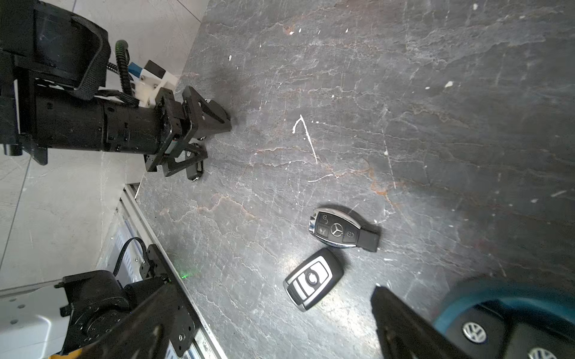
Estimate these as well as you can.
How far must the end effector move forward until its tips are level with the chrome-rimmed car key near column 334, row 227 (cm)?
11.1 cm

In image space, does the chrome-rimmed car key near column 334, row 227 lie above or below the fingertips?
above

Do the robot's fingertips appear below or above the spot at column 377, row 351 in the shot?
above

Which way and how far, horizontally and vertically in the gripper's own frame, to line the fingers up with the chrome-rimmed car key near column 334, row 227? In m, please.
right 0.061 m and down 0.052 m

